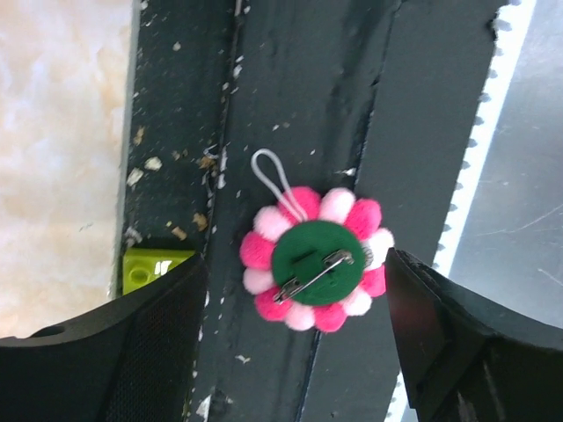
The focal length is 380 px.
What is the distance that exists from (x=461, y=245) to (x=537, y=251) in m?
0.051

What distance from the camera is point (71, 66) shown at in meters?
0.145

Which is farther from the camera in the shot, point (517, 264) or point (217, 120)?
point (517, 264)

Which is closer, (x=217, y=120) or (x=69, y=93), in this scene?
(x=69, y=93)

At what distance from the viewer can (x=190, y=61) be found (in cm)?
16.0

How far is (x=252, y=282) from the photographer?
17.5 cm

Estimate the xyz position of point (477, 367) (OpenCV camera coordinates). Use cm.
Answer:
(3.6, 2.9, 6.8)

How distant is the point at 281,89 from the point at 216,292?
0.320ft

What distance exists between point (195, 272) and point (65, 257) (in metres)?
0.078

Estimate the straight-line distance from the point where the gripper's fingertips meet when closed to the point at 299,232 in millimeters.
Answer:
20

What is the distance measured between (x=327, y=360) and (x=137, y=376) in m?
0.141

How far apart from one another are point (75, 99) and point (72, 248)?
0.062 meters

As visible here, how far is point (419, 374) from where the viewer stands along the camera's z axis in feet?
0.328

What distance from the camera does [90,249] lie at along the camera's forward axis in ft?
0.548

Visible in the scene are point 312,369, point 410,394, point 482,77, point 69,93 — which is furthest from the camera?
point 312,369

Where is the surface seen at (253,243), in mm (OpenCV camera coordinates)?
(-12, 14, 169)

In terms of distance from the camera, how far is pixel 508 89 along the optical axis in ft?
0.571

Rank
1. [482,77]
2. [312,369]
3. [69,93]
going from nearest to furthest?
[69,93]
[482,77]
[312,369]

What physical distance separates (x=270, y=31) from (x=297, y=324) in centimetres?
12.9

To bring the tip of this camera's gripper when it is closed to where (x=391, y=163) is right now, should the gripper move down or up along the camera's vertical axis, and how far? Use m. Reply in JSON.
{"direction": "up", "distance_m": 0.042}

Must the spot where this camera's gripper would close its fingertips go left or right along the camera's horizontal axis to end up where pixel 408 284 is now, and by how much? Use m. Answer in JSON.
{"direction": "right", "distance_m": 0.031}

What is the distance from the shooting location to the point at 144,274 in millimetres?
179

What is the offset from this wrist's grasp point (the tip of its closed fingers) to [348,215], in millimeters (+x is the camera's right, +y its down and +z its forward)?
(22, -17, 17)

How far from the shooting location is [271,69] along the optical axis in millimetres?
156

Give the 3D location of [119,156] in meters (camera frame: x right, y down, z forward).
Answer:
(-0.066, -0.022, 0.158)

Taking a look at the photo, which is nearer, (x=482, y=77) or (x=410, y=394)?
(x=410, y=394)

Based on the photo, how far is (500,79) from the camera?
171 mm
